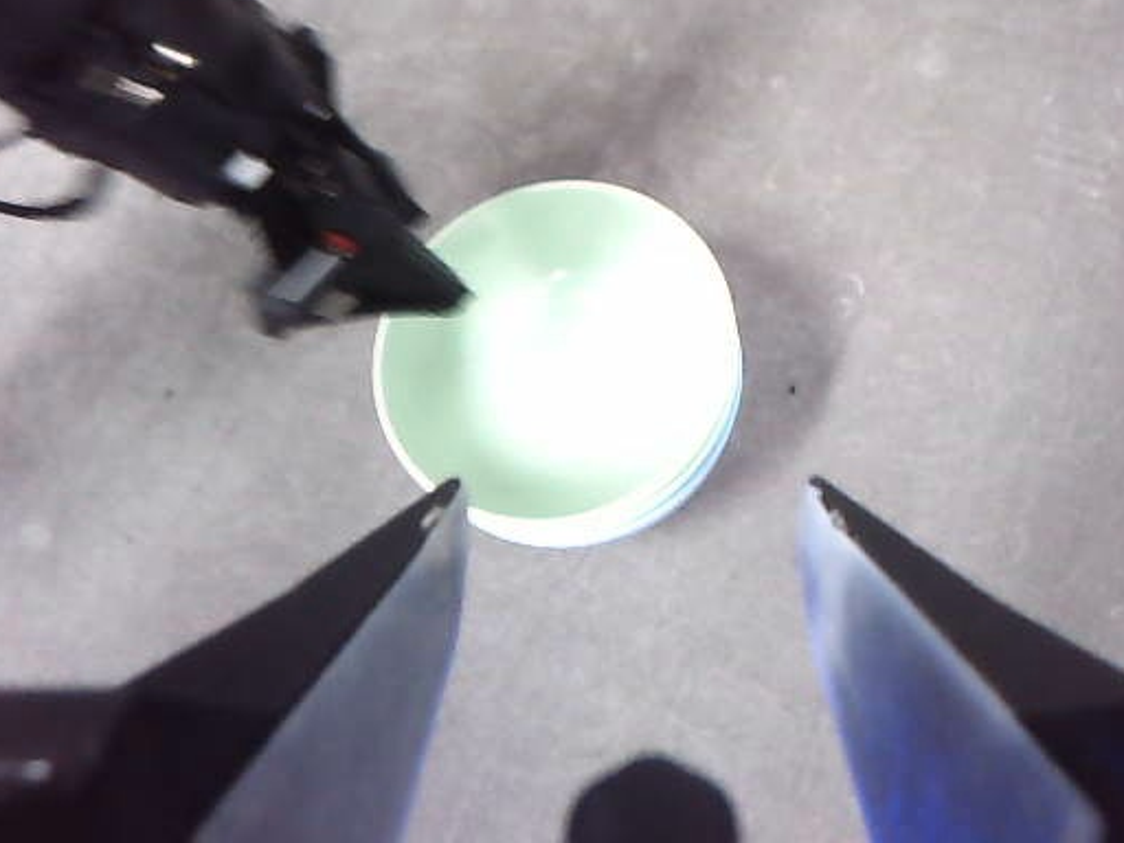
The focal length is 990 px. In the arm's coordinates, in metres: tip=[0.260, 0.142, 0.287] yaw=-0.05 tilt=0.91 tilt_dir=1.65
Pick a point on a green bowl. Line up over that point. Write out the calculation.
Green bowl: at (578, 391)
Going straight down, the gripper lands at: (740, 755)
Offset right in the image ≈ -0.062 m
Offset up in the image ≈ 0.139 m
Image right, in the arm's axes = (cos(yaw), sin(yaw)) = (cos(-0.05), sin(-0.05)) = (0.999, -0.050)
Image up, in the arm's axes = (-sin(yaw), cos(yaw)) = (0.050, 0.999)
Move = offset right × image right + offset up × image up = -0.062 × (0.999, -0.050) + 0.139 × (0.050, 0.999) = (-0.055, 0.142) m
Goal = tip + move = (0.260, 0.142) + (-0.055, 0.142) = (0.205, 0.284) m
Distance to move = √((-0.055)² + 0.142²) = 0.152 m
Lined up to begin with (within 0.02 m)? 0.152 ≥ 0.02, so no
